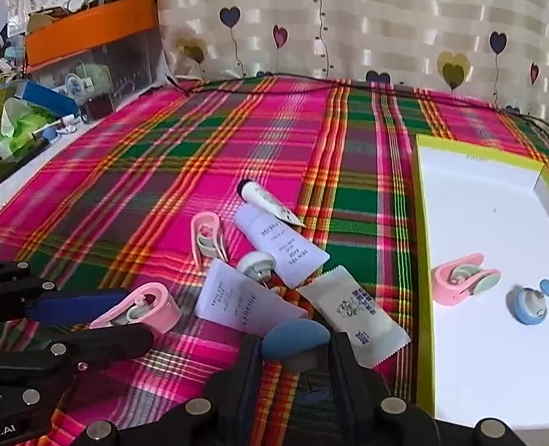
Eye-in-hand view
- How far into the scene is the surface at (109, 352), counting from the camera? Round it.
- about 13 cm
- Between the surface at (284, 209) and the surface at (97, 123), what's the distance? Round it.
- about 46 cm
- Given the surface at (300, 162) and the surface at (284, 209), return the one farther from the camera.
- the surface at (300, 162)
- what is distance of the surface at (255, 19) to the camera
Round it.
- about 57 cm
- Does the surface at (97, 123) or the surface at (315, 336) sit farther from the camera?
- the surface at (97, 123)
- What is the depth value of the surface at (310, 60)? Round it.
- about 59 cm
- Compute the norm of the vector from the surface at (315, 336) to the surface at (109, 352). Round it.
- about 9 cm
